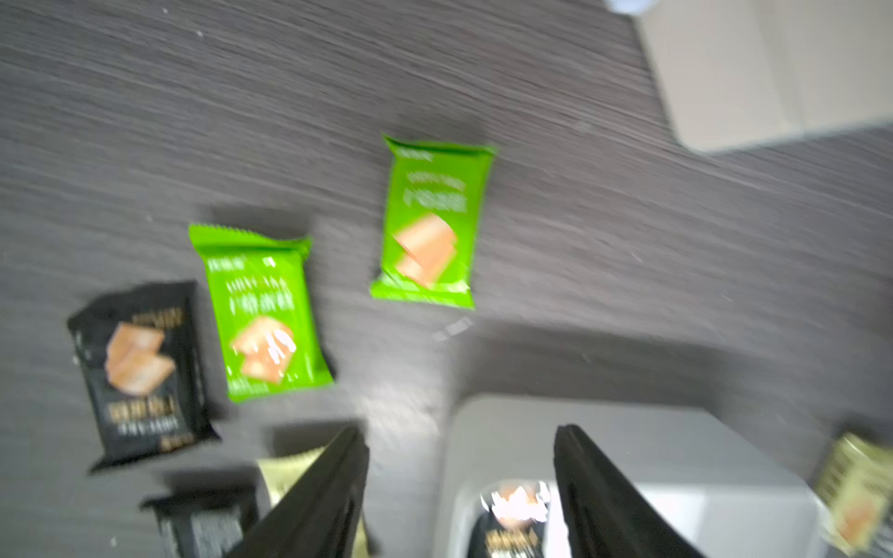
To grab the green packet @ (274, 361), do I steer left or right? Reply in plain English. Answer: I'd say left.
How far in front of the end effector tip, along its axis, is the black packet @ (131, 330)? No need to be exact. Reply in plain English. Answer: Close to 0.05 m.
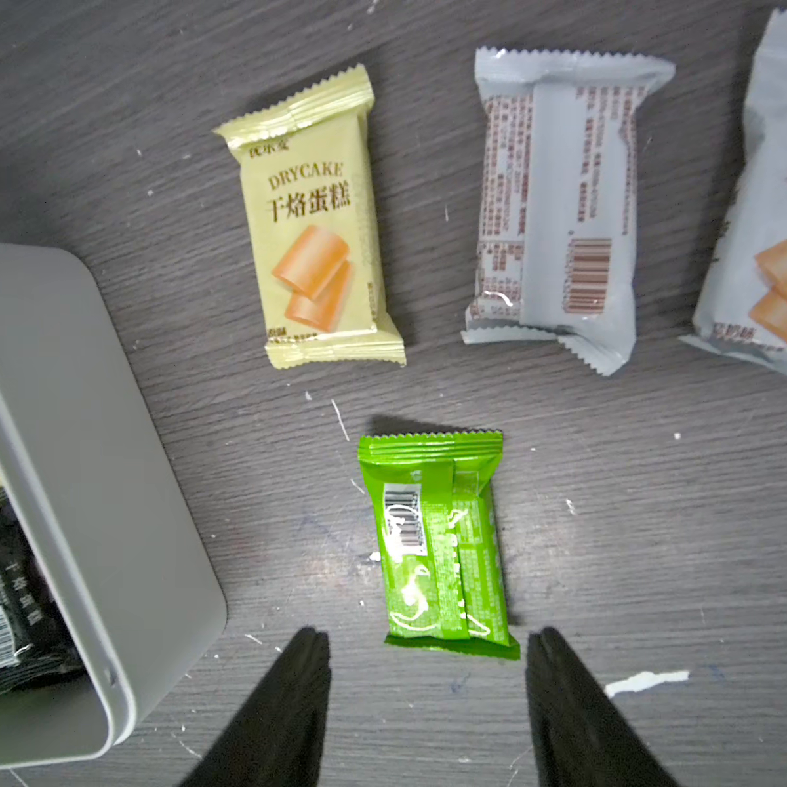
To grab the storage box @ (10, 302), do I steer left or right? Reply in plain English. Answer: I'd say left.
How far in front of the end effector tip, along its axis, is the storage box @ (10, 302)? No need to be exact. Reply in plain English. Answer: Close to 0.09 m.
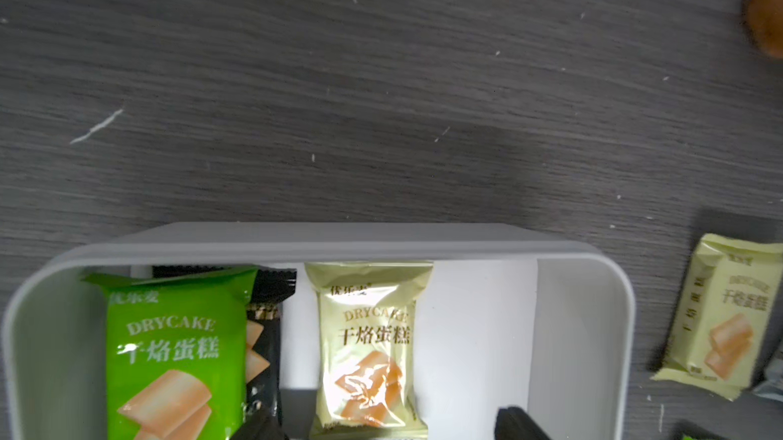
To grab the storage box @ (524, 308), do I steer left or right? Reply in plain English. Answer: I'd say right.
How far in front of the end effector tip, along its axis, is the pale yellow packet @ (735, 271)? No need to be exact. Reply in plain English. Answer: Close to 0.08 m.
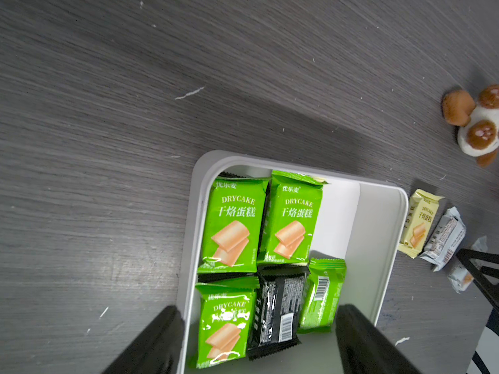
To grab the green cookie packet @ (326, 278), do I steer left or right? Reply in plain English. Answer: I'd say right.
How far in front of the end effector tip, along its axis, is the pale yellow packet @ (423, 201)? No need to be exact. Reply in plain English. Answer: Close to 0.19 m.
